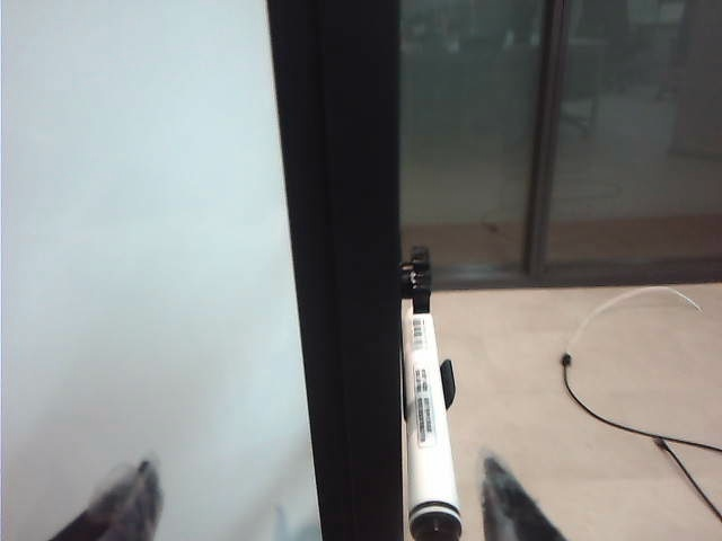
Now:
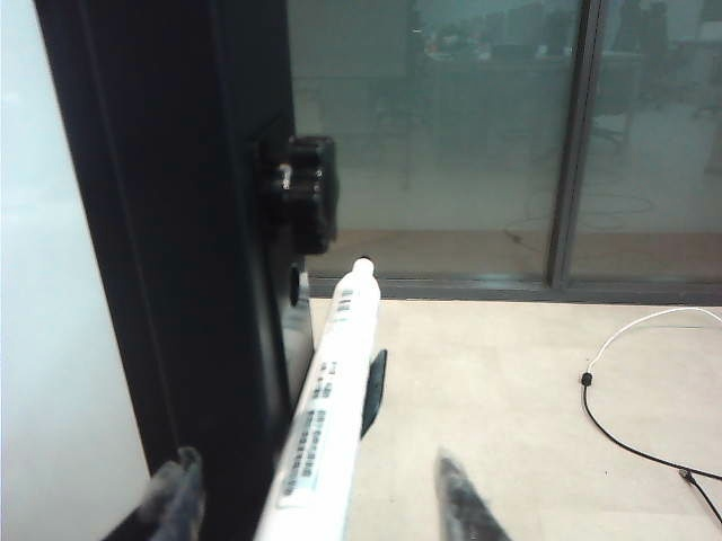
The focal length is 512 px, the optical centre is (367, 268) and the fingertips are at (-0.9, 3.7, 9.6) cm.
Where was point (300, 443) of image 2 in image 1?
[419, 416]
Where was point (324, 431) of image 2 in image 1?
[431, 409]
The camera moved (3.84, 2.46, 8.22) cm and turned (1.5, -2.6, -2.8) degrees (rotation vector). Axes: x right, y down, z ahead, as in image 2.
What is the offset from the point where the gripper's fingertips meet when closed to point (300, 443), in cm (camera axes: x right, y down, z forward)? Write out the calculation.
Match in image 1: (419, 416)
Lens distortion: small
With the camera's turn undone = (419, 416) rotated by (-1.5, 2.6, 2.8) degrees = (435, 434)
Parallax in x = 435 - 300 = 135 px
Pixels from centre = 435 - 367 = 68 px
Depth = (focal length * move right - pixels from centre * move ahead) / parallax = (512 * 3.84 - 68 * 8.22) / 135 = (1966.08 - 558.96) / 135 = 1407.12 / 135 = 10.4 cm
Right of the camera = (x - centre x) * depth / focal length = (300 - 367) * 10.4 / 512 = -1.4 cm
Down from the camera = (y - centre y) * depth / focal length = (443 - 268) * 10.4 / 512 = 3.6 cm
From the fingertips = (right, down, depth) - fingertips = (-1.4, 3.6, 10.4) - (-0.9, 3.7, 9.6) = (-0.5, -0.1, 0.8) cm
If I closed now, would that point be between the fingertips? maybe
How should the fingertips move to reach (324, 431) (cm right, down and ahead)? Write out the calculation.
Match in image 1: (431, 409)
Lens distortion: small
With the camera's turn undone = (431, 409) rotated by (-1.5, 2.6, 2.8) degrees = (448, 428)
Parallax in x = 448 - 324 = 124 px
Pixels from centre = 448 - 367 = 81 px
Depth = (focal length * move right - pixels from centre * move ahead) / parallax = (512 * 3.84 - 81 * 8.22) / 124 = (1966.08 - 665.82) / 124 = 1300.26 / 124 = 10.5 cm
Right of the camera = (x - centre x) * depth / focal length = (324 - 367) * 10.5 / 512 = -0.9 cm
Down from the camera = (y - centre y) * depth / focal length = (431 - 268) * 10.5 / 512 = 3.3 cm
From the fingertips = (right, down, depth) - fingertips = (-0.9, 3.3, 10.5) - (-0.9, 3.7, 9.6) = (0.0, -0.4, 0.9) cm
If I closed now, would that point be between the fingertips? maybe
